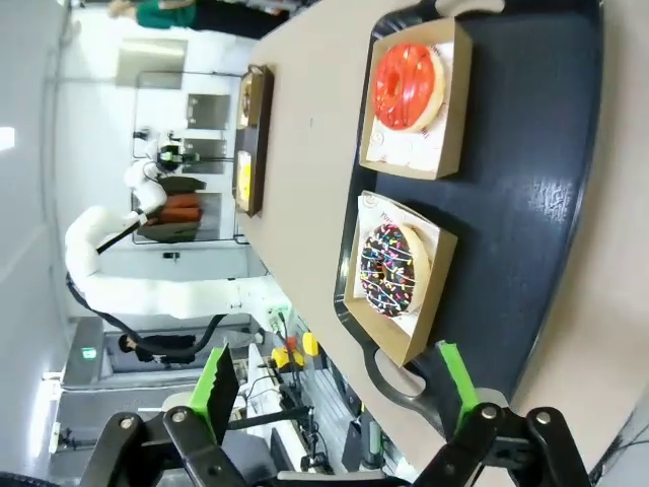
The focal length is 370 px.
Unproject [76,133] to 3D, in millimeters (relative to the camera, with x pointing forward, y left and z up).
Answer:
(3160, 2655, 1271)

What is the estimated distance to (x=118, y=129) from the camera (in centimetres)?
334.6

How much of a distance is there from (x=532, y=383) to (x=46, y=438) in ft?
12.829

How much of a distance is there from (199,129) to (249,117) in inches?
128.46

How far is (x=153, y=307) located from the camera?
3.275 ft

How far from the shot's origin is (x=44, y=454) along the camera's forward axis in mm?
2331

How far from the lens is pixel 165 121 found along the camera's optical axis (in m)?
3.536

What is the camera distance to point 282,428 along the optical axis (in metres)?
1.089

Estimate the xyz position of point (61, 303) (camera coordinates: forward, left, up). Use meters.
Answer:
(3.587, 3.157, -0.614)

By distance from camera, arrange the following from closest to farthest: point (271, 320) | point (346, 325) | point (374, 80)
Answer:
point (374, 80) → point (346, 325) → point (271, 320)

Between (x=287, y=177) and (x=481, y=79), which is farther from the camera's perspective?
(x=287, y=177)

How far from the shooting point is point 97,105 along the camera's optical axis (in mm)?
3152

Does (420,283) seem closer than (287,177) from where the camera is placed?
Yes

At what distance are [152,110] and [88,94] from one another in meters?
0.761

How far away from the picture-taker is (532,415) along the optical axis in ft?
0.300

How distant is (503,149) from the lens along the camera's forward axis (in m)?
0.262

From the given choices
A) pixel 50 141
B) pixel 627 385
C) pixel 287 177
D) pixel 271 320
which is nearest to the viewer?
pixel 627 385

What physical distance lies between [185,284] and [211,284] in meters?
0.081

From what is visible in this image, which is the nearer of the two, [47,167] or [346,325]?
[346,325]

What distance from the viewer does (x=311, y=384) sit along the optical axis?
1.021 metres

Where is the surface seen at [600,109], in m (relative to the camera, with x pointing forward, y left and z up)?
(0.170, -0.170, 0.089)

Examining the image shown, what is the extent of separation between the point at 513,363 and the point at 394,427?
213mm

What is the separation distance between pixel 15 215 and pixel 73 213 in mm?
1104
